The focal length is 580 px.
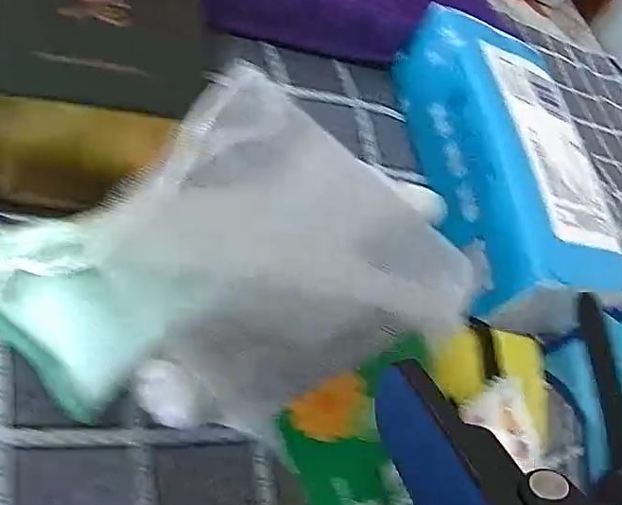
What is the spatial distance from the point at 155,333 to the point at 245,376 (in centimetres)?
3.1

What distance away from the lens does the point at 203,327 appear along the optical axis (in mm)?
164

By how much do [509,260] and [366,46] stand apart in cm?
14.1

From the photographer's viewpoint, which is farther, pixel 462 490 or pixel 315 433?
pixel 315 433

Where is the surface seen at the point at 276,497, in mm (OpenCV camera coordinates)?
(-8, 82, 184)

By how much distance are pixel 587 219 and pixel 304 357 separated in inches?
6.45

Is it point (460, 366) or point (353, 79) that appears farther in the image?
point (353, 79)

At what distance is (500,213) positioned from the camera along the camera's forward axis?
0.802 feet

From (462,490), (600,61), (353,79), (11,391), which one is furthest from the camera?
(600,61)

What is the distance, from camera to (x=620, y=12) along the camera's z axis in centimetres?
70.6

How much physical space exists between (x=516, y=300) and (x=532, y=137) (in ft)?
0.264

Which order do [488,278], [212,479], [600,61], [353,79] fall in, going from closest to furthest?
[212,479], [488,278], [353,79], [600,61]

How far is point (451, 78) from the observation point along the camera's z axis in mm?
277

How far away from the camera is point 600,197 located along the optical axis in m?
0.279

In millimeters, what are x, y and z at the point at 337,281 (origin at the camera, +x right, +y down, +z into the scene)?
(8, 9, 180)

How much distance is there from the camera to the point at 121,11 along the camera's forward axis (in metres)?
0.161

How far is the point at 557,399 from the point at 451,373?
0.326 ft

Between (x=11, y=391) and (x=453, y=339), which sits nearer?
(x=11, y=391)

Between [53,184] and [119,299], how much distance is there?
1.90 inches

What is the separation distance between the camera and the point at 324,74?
296mm

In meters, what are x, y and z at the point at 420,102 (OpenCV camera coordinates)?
(0.061, -0.078, 0.301)

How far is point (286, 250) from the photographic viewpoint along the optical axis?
0.170 meters

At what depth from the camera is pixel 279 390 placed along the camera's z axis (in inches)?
6.99
